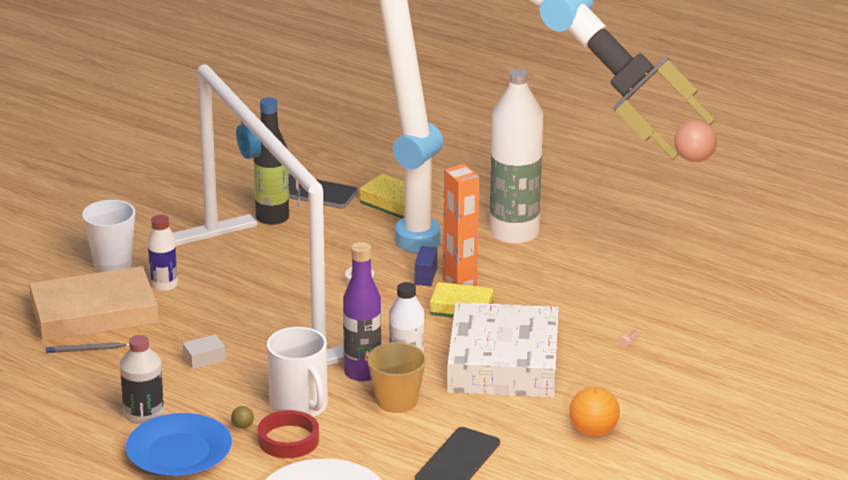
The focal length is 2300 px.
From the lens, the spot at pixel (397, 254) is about 13.1 ft away.
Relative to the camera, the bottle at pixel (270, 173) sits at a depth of 13.2 ft.
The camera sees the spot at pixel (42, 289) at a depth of 12.5 ft.
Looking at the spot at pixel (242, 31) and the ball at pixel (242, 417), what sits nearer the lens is the ball at pixel (242, 417).
